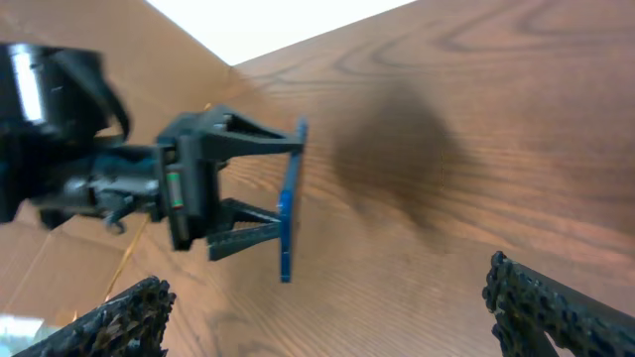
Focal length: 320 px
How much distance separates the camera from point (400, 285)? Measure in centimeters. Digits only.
30.7
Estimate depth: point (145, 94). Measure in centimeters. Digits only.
82.1
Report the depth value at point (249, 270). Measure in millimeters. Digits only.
472
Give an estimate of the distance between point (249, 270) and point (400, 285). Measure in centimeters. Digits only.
24.5
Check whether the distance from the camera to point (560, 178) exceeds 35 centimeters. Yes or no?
no
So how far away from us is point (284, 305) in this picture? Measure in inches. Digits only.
15.6
